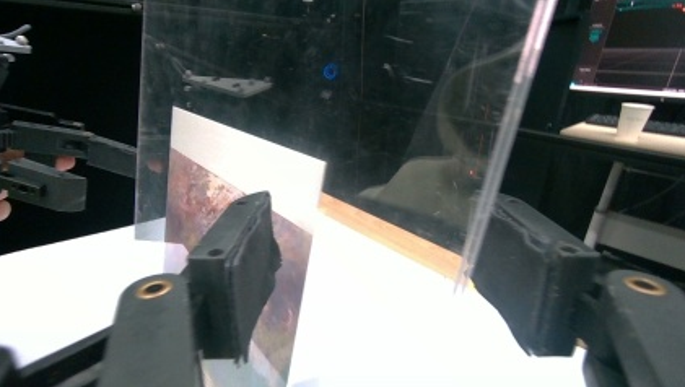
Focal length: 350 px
Question: Distance, the paper cup located at 635,121 to pixel 31,290 (inches)?
Answer: 55.7 inches

Question: What depth would a depth sensor at the camera report for the paper cup located at 635,121 (inches)?
Answer: 41.0 inches

Question: For this image, determine the depth of pixel 597,31. Measure in inches.
Answer: 51.7 inches

Question: What is the distance between pixel 264,205 and pixel 552,360, measured point to point (inches)?
Answer: 14.8 inches

